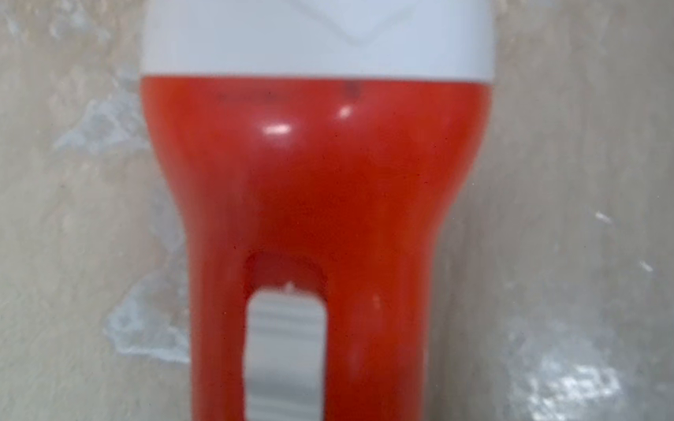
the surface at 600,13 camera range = 3.8 inches
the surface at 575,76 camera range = 3.9 inches
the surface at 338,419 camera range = 2.9 inches
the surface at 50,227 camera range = 4.3 inches
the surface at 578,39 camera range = 3.8 inches
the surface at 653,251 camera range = 4.0 inches
